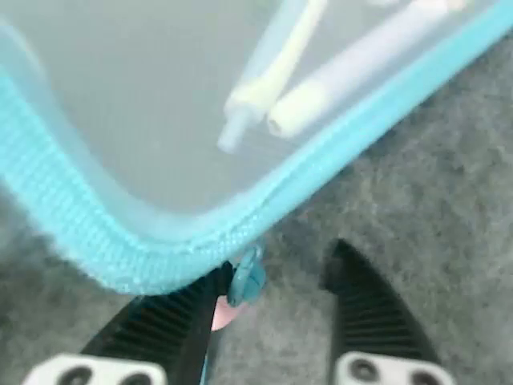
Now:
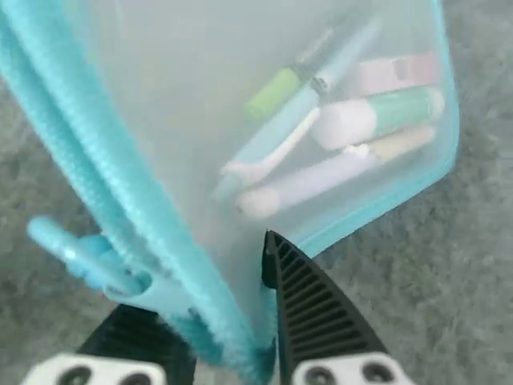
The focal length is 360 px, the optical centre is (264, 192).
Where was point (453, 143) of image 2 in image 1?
out of view
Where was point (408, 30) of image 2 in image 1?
out of view
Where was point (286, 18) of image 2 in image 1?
out of view
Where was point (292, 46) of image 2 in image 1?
out of view
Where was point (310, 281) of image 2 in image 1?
on the gripper
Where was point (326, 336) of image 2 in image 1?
on the gripper
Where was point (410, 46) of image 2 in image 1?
out of view
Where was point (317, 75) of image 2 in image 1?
out of view
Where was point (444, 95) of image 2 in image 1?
out of view
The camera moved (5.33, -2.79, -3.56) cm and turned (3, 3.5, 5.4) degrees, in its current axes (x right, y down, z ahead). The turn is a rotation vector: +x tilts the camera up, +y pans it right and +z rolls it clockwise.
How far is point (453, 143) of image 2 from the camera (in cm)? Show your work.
In image 1: out of view, so can't triangulate
Depth by eye ≈ 21.0 cm
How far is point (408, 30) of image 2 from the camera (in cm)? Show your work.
In image 1: out of view, so can't triangulate
Depth by eye ≈ 20.2 cm
